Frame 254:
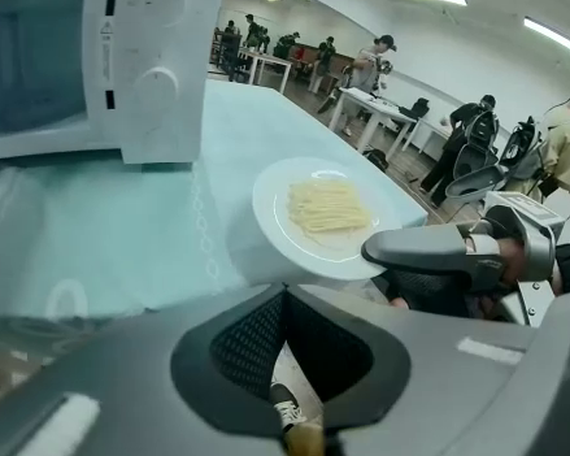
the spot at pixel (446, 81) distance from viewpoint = 2.67 meters
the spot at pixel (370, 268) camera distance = 0.15 meters
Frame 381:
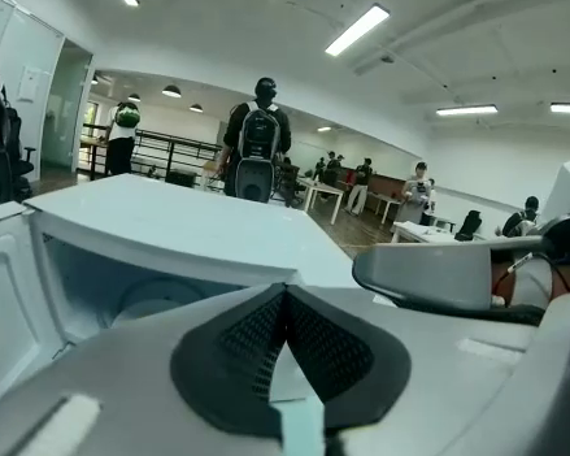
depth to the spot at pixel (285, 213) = 0.41 meters
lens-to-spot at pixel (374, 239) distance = 3.73 meters
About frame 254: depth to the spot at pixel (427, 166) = 3.20 meters
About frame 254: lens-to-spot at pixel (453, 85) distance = 2.59 meters
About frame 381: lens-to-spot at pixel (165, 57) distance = 2.37 meters
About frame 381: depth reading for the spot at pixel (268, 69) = 2.91 meters
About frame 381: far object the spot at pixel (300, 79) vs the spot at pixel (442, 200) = The spot at pixel (442, 200)
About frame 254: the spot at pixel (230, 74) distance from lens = 2.98 meters
